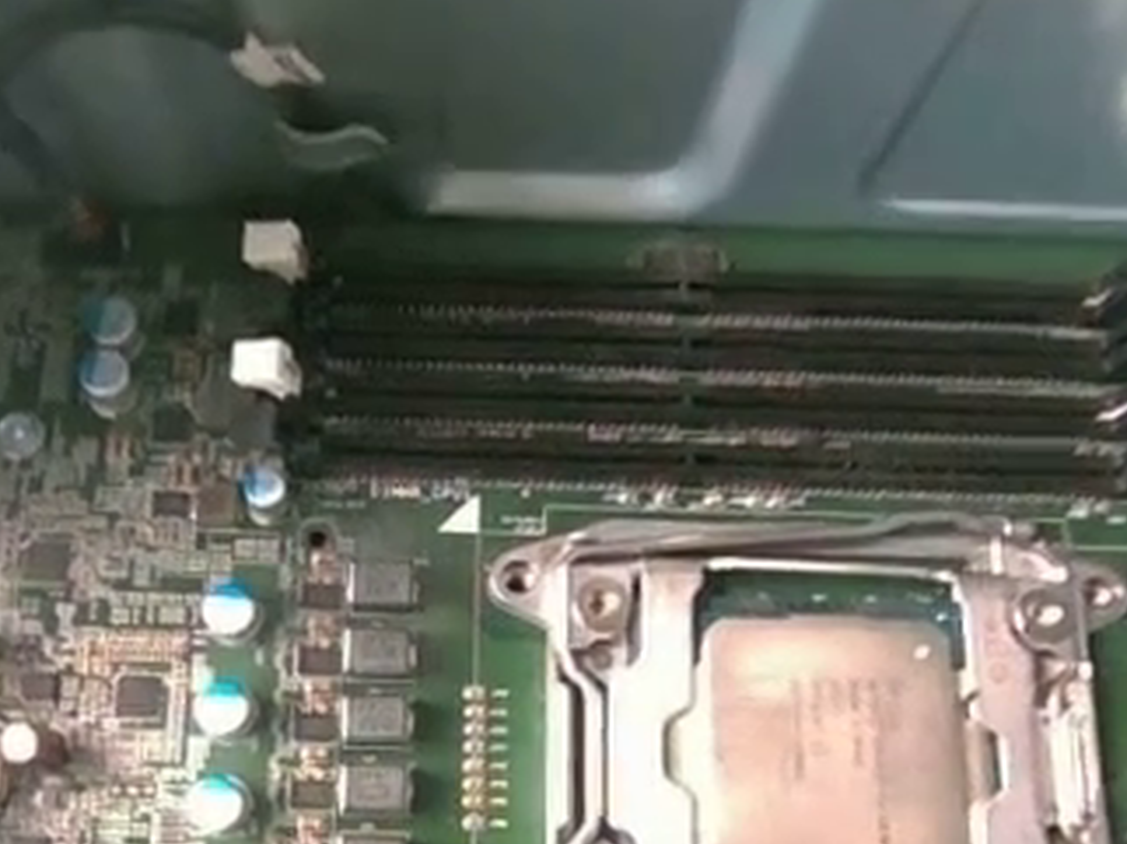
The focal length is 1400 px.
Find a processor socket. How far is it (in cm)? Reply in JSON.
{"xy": [831, 817], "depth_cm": 20.4}
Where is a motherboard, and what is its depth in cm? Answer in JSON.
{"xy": [365, 590], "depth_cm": 21.4}
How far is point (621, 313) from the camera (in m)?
0.235
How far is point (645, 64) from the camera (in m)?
0.205
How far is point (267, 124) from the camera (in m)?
0.216
